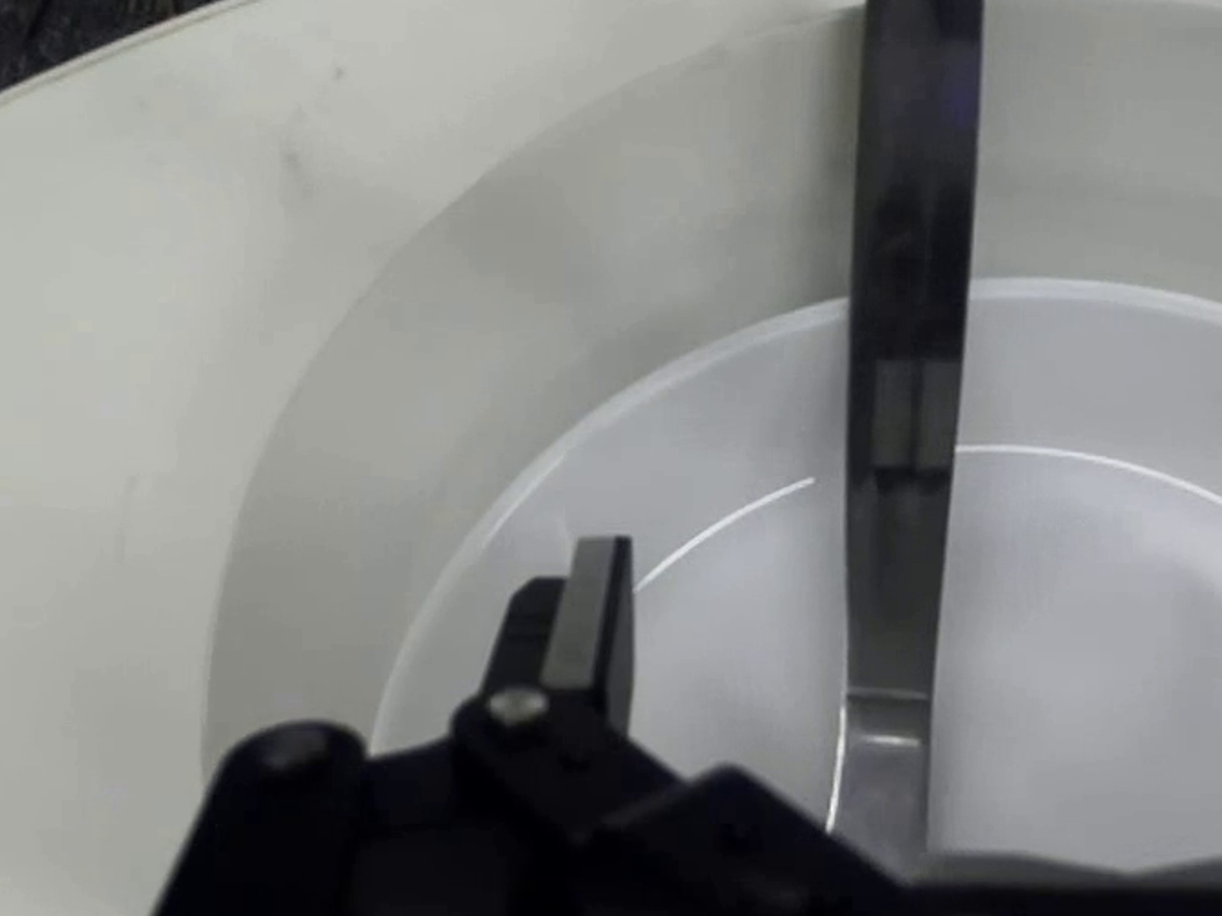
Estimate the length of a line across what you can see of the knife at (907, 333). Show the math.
Physical size ≈ 1.5 cm
Endpoints: (849, 331), (966, 336)
Apparent size = √((966 − 849)² + (336 − 331)²) = 117 px
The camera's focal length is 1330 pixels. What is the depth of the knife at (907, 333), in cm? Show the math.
Depth = focal length × physical size / apparent size = 1330 × 1.5 / 117 = 17.1 cm
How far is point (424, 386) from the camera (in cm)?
19.8
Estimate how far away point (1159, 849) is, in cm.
20.7
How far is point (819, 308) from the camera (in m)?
0.183
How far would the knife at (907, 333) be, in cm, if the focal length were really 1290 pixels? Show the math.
Depth = focal length × physical size / apparent size = 1290 × 1.5 / 117 = 16.5 cm
